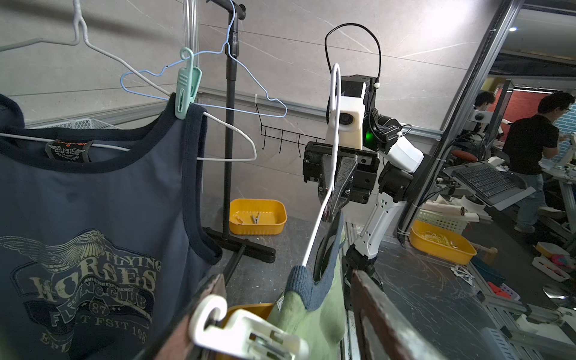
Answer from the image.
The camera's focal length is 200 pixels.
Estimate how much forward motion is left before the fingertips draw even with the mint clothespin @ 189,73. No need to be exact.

18 centimetres.

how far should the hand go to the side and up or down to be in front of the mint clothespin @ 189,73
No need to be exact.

Left 11 centimetres and up 8 centimetres.

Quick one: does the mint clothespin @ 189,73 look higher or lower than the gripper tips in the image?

Higher.

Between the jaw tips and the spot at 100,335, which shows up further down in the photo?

The spot at 100,335.

